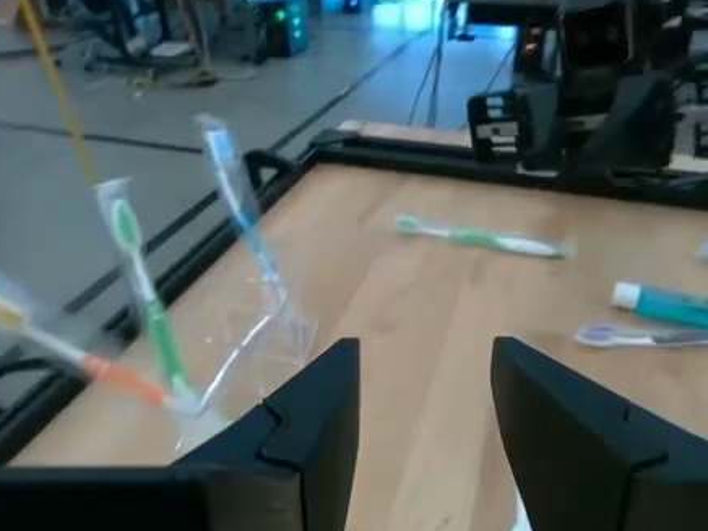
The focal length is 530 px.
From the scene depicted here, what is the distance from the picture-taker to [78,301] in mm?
1921

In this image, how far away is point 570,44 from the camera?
34.2cm

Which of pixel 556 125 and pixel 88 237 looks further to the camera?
pixel 88 237

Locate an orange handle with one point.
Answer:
[64, 353]

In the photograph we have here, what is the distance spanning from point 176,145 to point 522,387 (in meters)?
3.227

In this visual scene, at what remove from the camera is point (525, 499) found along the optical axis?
88mm

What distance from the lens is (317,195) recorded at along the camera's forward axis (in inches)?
26.34

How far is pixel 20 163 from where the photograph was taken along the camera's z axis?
2.936 metres

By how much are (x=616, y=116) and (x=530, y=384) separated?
0.904 ft

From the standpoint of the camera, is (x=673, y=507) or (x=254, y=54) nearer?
(x=673, y=507)

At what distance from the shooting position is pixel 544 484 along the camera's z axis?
8.0 cm

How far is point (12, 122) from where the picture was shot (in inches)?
135.94

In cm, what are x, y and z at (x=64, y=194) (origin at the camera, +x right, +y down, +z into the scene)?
(-141.9, -35.1, 262.0)

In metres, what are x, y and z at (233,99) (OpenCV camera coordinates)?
(-0.841, -1.156, 3.695)

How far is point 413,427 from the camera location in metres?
0.368

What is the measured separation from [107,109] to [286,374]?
12.407ft

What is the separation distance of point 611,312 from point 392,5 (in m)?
5.544

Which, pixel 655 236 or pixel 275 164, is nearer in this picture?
pixel 655 236
